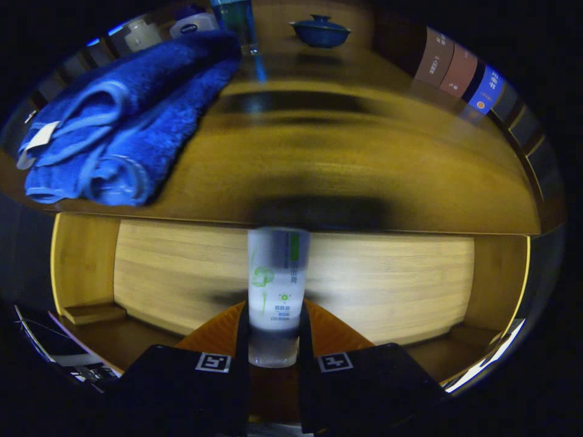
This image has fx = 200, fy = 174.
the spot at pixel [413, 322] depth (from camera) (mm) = 164
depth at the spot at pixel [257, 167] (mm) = 91
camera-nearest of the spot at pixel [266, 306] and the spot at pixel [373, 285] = spot at pixel [266, 306]
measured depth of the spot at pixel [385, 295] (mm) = 170
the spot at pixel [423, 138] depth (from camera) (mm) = 98
